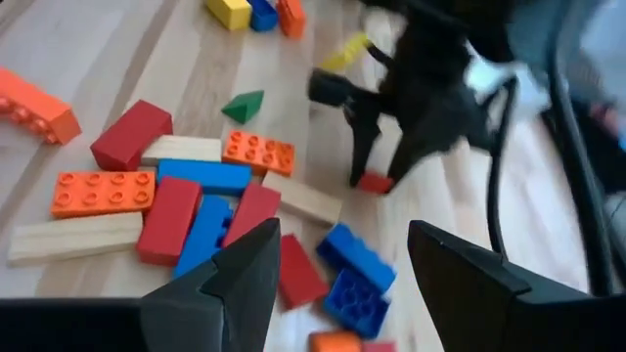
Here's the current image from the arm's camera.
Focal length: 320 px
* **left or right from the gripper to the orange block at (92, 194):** Left
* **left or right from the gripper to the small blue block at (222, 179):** Left
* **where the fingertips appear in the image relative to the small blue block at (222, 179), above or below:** Below
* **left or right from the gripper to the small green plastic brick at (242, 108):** Left
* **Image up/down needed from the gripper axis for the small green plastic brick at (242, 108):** Up
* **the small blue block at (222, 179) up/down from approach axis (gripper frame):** Down by 1.6 inches
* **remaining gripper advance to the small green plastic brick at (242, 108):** 8.7 inches
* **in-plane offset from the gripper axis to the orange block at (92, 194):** Left by 6.8 inches and down by 1.4 inches
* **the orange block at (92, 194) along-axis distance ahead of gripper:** 4.4 inches
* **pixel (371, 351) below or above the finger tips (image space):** Below
